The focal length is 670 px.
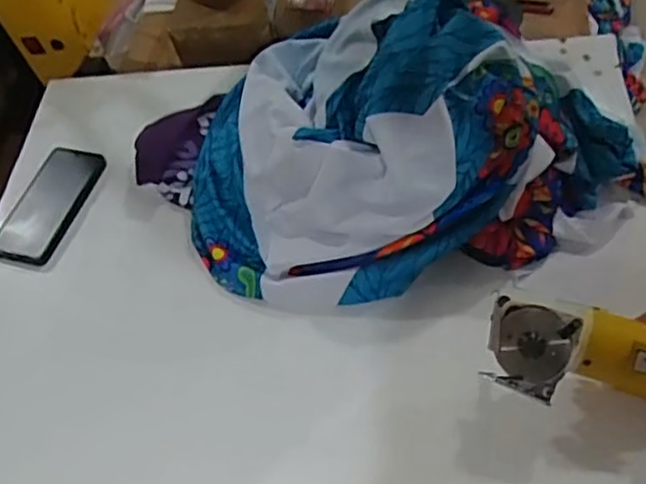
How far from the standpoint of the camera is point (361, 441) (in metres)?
0.64

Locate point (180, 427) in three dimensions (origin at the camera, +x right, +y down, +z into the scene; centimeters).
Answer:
(-13.8, 18.1, 66.6)

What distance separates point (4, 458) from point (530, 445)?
0.51 metres

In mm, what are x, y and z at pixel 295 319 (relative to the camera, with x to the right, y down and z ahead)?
(-29, 81, 714)

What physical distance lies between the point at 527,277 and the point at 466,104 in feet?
0.65

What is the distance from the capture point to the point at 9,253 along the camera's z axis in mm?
826

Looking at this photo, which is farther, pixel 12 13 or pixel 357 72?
pixel 12 13

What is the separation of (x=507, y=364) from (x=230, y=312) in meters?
0.30

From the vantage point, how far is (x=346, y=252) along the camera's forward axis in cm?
68.9

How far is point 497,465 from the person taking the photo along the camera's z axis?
0.60 m

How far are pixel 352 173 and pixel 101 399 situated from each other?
344mm

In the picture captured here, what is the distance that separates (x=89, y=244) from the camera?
0.82 metres

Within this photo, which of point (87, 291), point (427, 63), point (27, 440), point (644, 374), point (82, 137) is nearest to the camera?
point (644, 374)

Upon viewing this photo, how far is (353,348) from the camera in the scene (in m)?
0.69

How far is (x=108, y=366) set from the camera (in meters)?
0.72

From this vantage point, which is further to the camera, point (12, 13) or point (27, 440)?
point (12, 13)

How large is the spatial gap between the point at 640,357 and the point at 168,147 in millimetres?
579

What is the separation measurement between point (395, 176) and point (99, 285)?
37.1 cm

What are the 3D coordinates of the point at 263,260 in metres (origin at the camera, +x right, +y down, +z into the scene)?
(-0.064, 0.021, 0.742)

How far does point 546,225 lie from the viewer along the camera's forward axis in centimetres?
69.5

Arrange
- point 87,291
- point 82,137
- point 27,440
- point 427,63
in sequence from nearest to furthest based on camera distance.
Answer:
point 427,63 < point 27,440 < point 87,291 < point 82,137

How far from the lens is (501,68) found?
2.070 feet

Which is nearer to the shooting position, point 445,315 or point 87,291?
point 445,315
